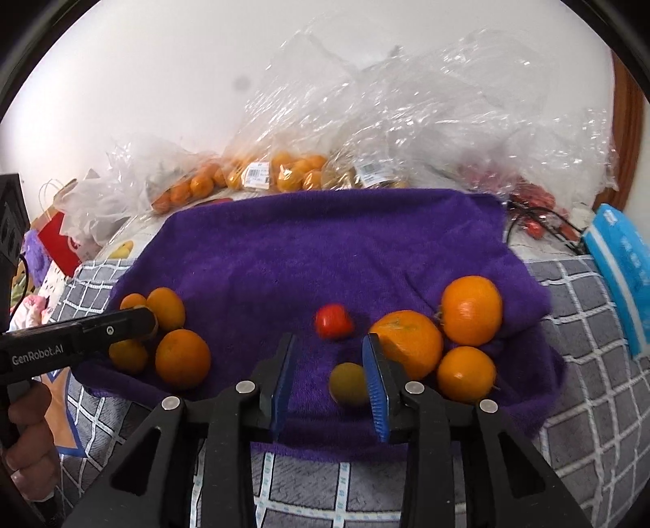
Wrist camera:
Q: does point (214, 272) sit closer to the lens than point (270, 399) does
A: no
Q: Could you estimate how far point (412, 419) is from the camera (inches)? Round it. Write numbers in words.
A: three inches
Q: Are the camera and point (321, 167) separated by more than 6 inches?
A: yes
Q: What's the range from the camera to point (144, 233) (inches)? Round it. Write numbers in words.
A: twelve inches
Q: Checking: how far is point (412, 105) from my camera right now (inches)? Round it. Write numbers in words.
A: eight inches
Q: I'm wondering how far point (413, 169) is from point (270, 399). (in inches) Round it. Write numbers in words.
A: ten inches
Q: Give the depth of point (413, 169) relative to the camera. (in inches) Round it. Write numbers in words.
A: ten inches
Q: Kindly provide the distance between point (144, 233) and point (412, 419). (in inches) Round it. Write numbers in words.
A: sixteen inches
